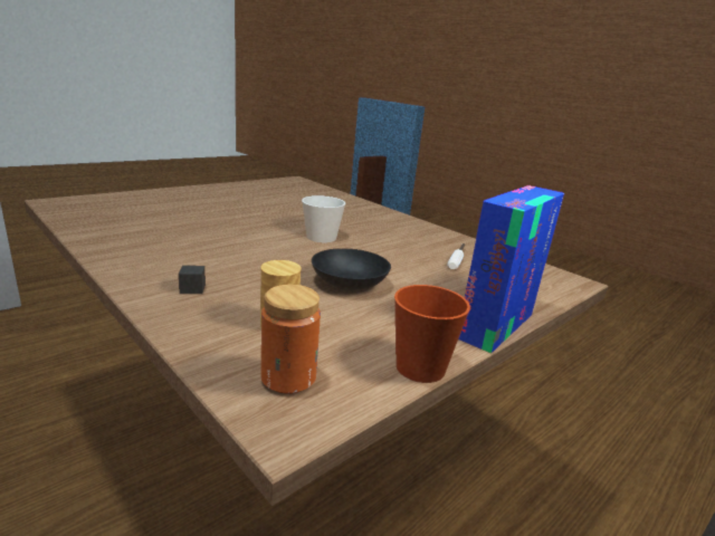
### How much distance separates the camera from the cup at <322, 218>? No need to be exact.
approximately 95 cm

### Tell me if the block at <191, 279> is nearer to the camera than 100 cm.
yes

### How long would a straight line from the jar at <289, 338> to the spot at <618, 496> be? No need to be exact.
approximately 128 cm

